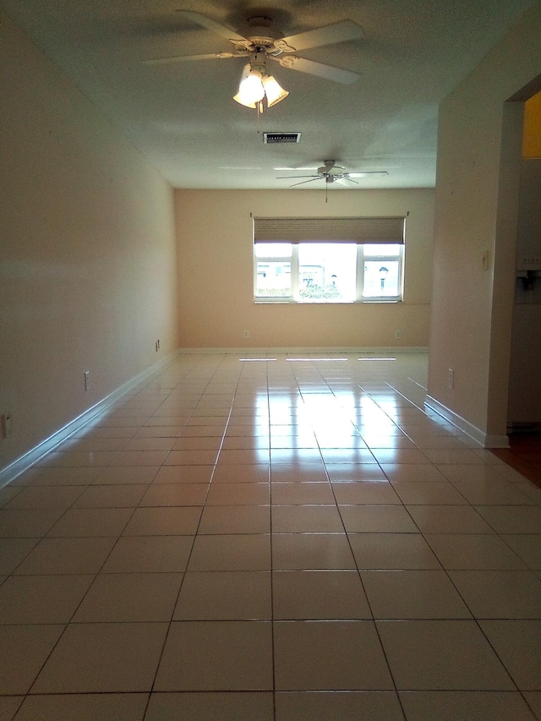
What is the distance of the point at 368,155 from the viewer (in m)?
5.77

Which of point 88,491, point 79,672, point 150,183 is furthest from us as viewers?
point 150,183

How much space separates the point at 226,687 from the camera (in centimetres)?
133

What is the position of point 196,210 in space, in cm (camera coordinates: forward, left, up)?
(772, 115, 234)

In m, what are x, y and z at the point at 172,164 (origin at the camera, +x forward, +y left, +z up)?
(6.05, 1.19, 2.39)

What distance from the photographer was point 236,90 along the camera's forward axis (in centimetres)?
372

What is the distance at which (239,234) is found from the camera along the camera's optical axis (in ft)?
25.5

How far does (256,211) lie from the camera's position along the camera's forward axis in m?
7.72

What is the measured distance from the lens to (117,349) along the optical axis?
4855 mm

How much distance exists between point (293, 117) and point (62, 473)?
3476mm

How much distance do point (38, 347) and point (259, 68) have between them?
2.16 metres

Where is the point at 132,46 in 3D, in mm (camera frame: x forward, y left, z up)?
(3125, 870, 1973)

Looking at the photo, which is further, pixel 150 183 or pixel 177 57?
pixel 150 183

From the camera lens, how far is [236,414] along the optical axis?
416 cm

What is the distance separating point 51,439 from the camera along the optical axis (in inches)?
131

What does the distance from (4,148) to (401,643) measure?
9.85ft

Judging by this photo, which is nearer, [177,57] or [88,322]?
[177,57]

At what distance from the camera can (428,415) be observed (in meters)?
4.12

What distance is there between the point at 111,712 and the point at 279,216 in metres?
7.22

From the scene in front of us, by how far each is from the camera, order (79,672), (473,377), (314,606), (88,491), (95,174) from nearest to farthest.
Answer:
(79,672)
(314,606)
(88,491)
(473,377)
(95,174)

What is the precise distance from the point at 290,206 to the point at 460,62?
452cm

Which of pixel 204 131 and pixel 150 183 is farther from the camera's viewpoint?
pixel 150 183

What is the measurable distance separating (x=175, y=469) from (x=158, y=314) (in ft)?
12.9
